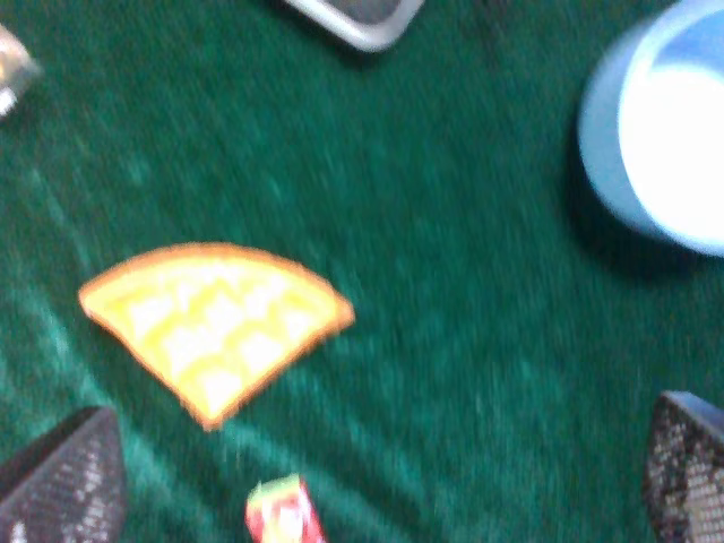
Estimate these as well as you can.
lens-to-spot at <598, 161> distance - 31cm.
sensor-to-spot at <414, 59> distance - 32cm.
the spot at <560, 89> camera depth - 33cm.
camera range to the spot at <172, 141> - 30cm.
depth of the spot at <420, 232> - 33cm.
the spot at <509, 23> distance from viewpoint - 32cm.
